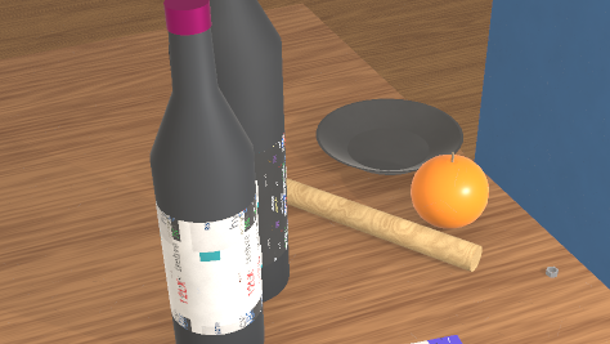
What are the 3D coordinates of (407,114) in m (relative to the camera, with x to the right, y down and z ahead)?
(0.118, -0.067, 1.018)

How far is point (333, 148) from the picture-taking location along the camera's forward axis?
959 mm

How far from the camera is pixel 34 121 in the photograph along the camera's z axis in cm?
105.3

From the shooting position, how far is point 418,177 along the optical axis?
2.741ft

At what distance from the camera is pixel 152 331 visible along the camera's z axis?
737 mm

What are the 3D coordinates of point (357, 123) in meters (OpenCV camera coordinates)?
(0.060, -0.056, 1.012)

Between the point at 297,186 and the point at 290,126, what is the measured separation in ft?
0.546

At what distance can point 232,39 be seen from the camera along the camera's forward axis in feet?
2.085

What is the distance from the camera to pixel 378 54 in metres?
2.944

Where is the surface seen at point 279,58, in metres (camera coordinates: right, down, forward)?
(-0.020, -0.087, 0.669)

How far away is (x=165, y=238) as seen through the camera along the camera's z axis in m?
0.643

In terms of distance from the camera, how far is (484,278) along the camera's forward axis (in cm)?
79.1

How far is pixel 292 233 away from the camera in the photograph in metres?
0.852
